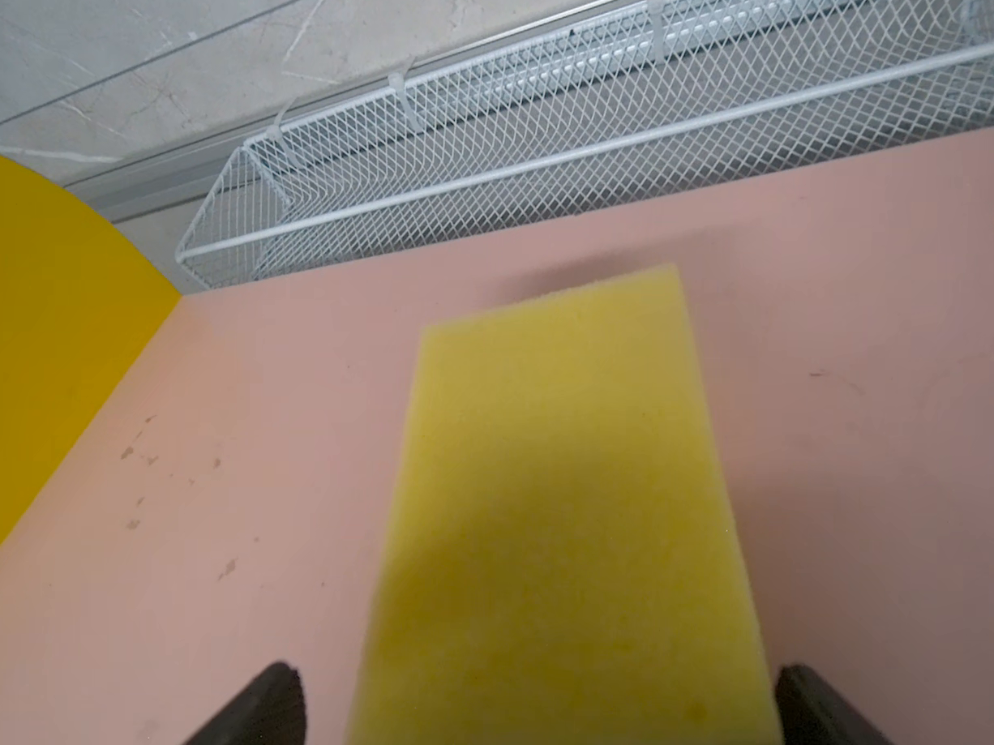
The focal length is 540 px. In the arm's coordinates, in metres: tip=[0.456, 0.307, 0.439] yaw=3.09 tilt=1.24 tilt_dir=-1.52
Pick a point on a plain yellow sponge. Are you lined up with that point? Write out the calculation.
Plain yellow sponge: at (554, 532)
Going straight down, the gripper lands at: (549, 688)
Error right in the picture ≈ 0.005 m
Error up in the picture ≈ 0.019 m
Picture right, in the arm's axes = (cos(yaw), sin(yaw)) = (cos(3.09), sin(3.09)) = (-0.999, 0.052)
Picture up, in the arm's axes = (-sin(yaw), cos(yaw)) = (-0.052, -0.999)
Move = error right × picture right + error up × picture up = 0.005 × (-0.999, 0.052) + 0.019 × (-0.052, -0.999) = (-0.006, -0.019) m
New position = tip + move = (0.456, 0.307) + (-0.006, -0.019) = (0.450, 0.288) m
Length of the move = √((-0.006)² + (-0.019)²) = 0.01992 m
Lined up (within 0.02 m)? 0.01992 < 0.02, so yes
